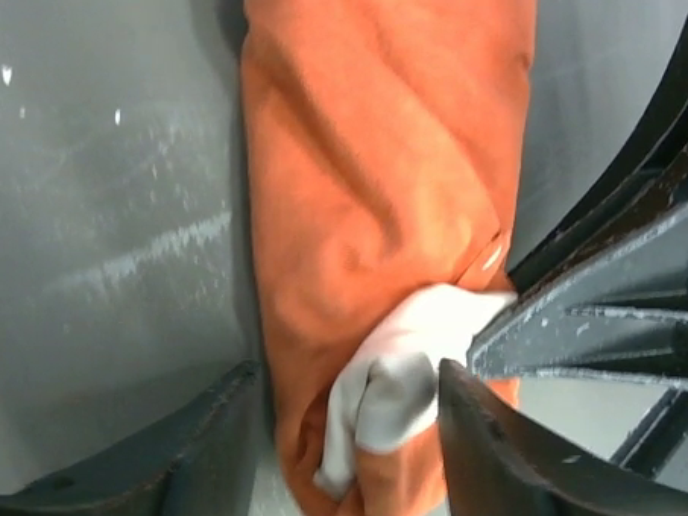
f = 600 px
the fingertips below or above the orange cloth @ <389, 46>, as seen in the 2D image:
below
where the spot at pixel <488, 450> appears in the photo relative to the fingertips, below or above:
below
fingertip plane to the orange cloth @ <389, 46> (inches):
2.5
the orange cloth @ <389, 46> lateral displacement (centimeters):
1.0 right
